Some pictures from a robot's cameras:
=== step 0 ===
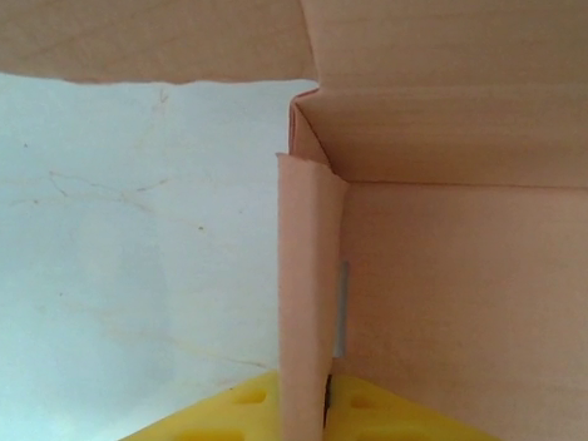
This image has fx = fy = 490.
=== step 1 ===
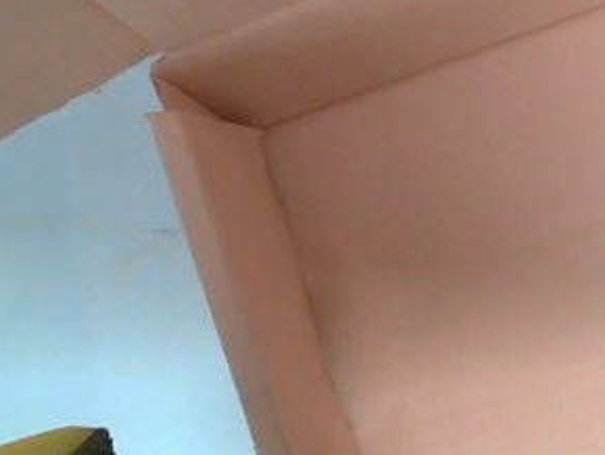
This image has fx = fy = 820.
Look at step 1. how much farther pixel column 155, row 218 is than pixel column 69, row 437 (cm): 8.4
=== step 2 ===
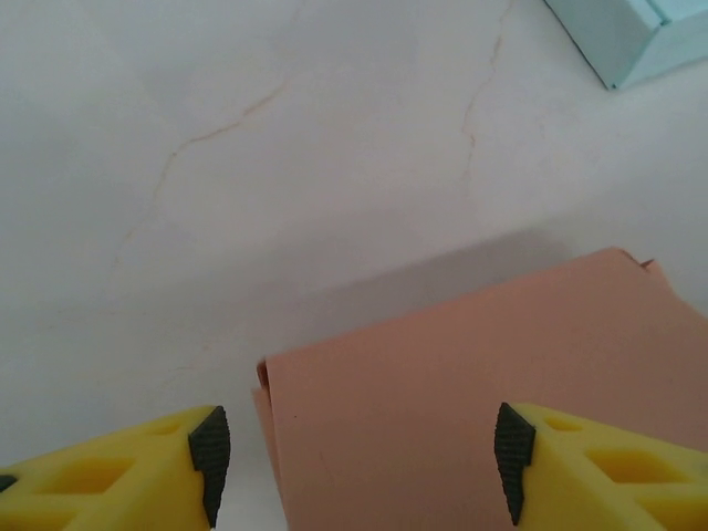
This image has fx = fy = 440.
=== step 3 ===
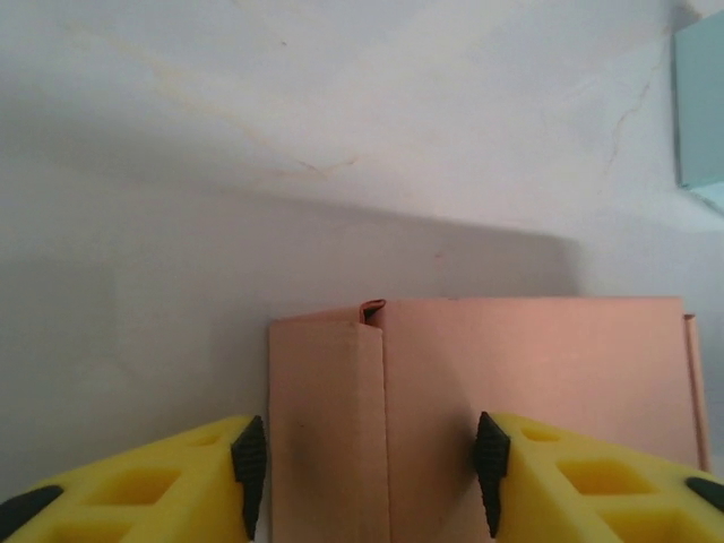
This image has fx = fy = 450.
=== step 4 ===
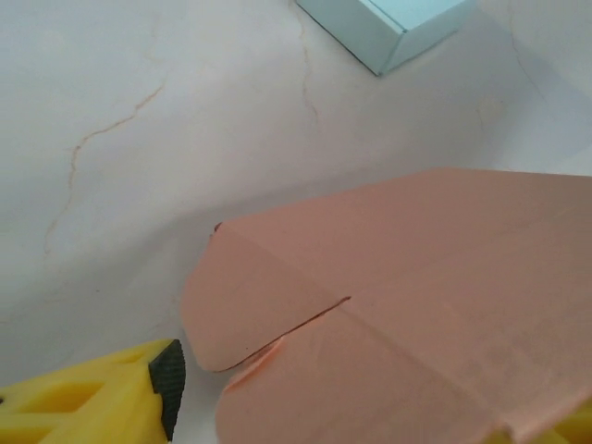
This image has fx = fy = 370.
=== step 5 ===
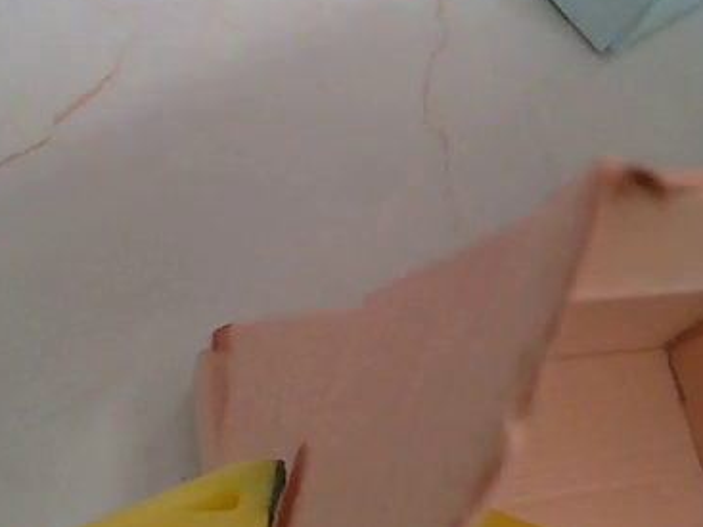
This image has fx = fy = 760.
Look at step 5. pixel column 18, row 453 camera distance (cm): 18.0
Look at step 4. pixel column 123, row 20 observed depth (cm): 25.5
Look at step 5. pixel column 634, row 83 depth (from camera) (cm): 28.2
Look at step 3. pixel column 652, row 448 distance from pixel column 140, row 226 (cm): 16.3
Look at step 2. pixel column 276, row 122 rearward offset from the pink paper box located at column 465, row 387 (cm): 8.5
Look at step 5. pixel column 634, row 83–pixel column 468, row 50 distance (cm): 6.6
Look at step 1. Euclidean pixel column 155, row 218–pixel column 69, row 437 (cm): 8.7
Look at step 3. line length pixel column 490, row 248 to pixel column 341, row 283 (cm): 6.6
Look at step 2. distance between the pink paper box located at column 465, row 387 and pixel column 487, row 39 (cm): 19.6
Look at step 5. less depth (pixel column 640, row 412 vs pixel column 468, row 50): pixel column 640, row 412
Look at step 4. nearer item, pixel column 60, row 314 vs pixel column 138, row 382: pixel column 138, row 382
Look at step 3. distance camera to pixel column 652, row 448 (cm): 14.2
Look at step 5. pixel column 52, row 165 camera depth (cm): 20.8
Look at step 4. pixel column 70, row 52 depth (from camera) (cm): 23.1
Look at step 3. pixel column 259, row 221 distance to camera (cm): 11.1
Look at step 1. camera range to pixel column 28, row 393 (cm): 18.5
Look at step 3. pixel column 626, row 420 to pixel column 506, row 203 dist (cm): 8.4
